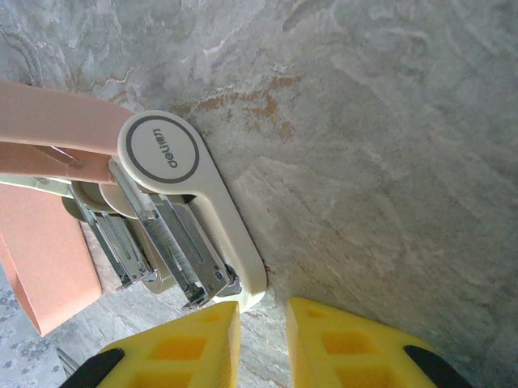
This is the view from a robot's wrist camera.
* **fingertip move to the stapler at (137,175):** 3.3cm to the left / 4.1cm up / 0.7cm forward
* **the pink cover at (45,259) z-depth:** 20.9cm
* **lateral correction for the pink cover at (45,259):** left
